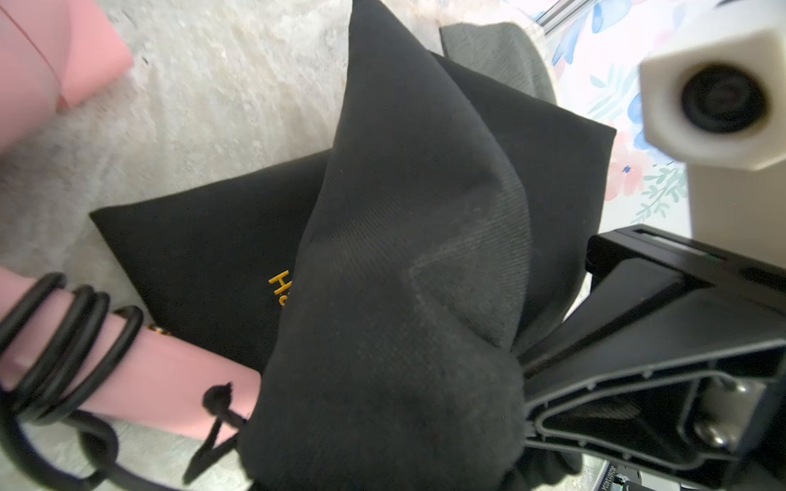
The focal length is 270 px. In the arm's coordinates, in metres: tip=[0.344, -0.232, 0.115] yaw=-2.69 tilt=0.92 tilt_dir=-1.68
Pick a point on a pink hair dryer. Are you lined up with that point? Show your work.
Pink hair dryer: pixel (169, 374)
Spot straight below the gripper: (300, 372)
Error right in the picture ≈ -0.064 m
Error up in the picture ≈ 0.007 m
Picture right, in the arm's axes = (cos(yaw), sin(yaw)) = (cos(-2.69), sin(-2.69)) = (-0.900, -0.436)
Picture up, in the arm's axes = (-sin(yaw), cos(yaw)) = (0.436, -0.900)
Move = error right · picture right + error up · picture up = -0.064 · (-0.900, -0.436) + 0.007 · (0.436, -0.900) = (0.061, 0.022) m
New position = tip + move = (0.344, -0.232) + (0.061, 0.022) = (0.405, -0.210) m
Length of the move = √(0.061² + 0.022²) = 0.065 m
Lined up (within 0.02 m)? 0.065 ≥ 0.02, so no
